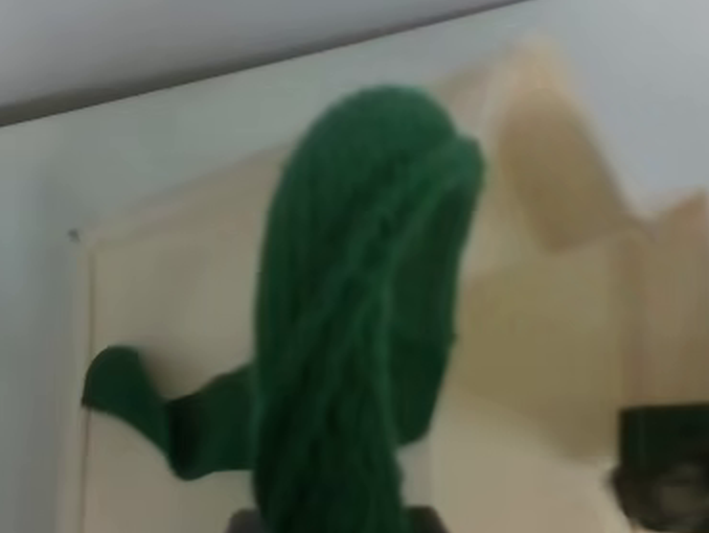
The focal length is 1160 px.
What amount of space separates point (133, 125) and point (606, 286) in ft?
0.75

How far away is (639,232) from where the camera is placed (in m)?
0.53

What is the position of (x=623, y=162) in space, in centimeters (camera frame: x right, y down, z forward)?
(12.6, -4.9, 55.6)

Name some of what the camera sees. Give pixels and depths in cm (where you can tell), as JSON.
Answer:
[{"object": "bag", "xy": [541, 344], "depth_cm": 49.6}, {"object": "strap", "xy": [359, 344]}]

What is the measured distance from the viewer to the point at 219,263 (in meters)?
0.50

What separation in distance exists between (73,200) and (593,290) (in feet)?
0.77

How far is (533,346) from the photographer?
495 millimetres

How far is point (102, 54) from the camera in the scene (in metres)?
0.56

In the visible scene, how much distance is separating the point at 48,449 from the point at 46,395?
0.02 m

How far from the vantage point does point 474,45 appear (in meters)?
0.57

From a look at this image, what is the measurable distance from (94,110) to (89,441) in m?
0.16

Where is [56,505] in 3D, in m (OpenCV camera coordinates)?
(-0.126, 0.101, 0.483)

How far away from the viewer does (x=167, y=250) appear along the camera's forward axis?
20.20 inches

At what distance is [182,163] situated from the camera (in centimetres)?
54.0

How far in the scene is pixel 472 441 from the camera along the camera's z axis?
482mm
